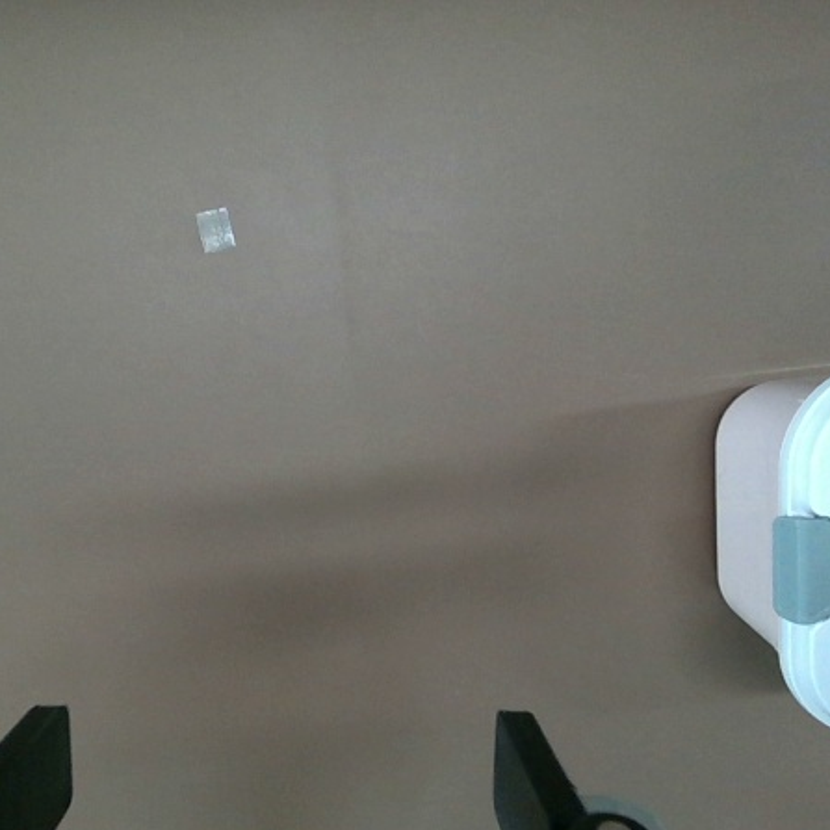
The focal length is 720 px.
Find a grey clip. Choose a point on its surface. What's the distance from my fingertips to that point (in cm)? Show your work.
Where the fingertips would meet: at (285, 725), depth ≈ 16.4 cm
Grey clip: at (810, 543), depth ≈ 41.7 cm
Forward = object depth - fingertip depth = 41.7 - 16.4 = 25.3 cm
Right of the fingertips ≈ 29.1 cm
Down from the fingertips ≈ -1.0 cm
Total distance = sqrt(forward^2 + right^2 + down^2) = sqrt(25.3^2 + 29.1^2 + (-1.0)^2) = 38.6 cm
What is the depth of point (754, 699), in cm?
59.8
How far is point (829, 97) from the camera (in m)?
0.52
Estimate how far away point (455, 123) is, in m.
0.52
